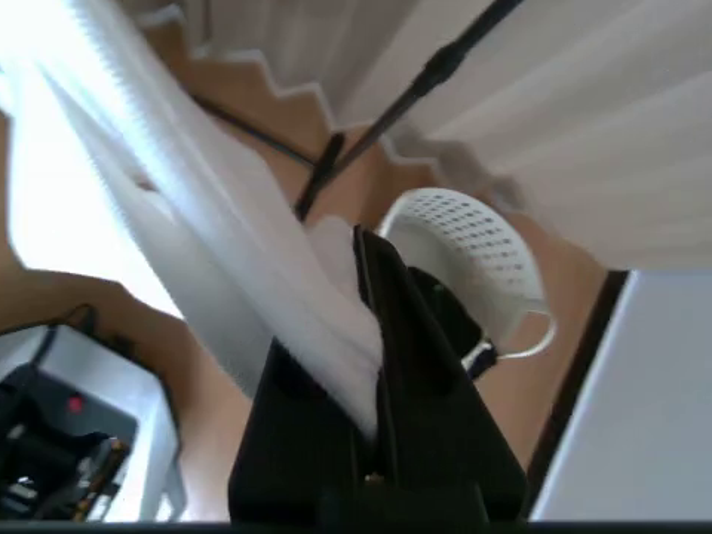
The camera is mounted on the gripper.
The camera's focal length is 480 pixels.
1. dist the surface at (x=36, y=494) to the surface at (x=451, y=288)?
a) 41.3 centimetres
b) 68.4 centimetres
c) 113.3 centimetres
c
2. So how far away from us is the surface at (x=36, y=494) in this picture?
a) 90.2 centimetres
b) 45.7 centimetres
c) 177.9 centimetres
d) 350.7 centimetres
a
3. Q: distance between the surface at (x=545, y=86) and the surface at (x=542, y=117)?
a) 5.0 centimetres
b) 10.7 centimetres
b
4. Give me the range from the camera to the surface at (x=2, y=125).
a) 162.8 centimetres
b) 114.2 centimetres
c) 80.1 centimetres
d) 56.2 centimetres
b
